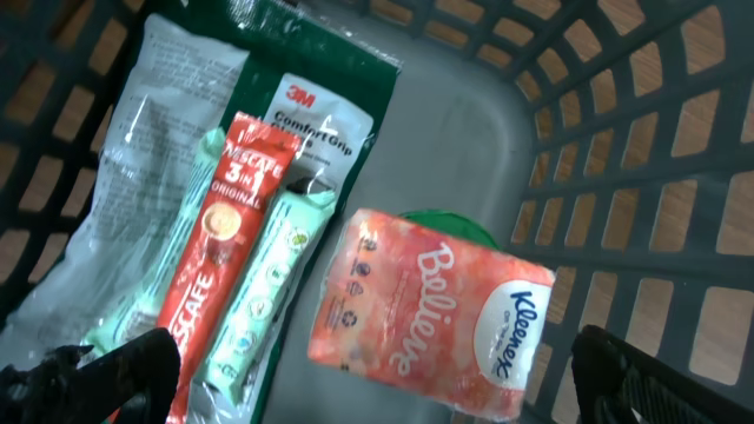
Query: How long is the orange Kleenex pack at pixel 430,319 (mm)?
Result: 73 mm
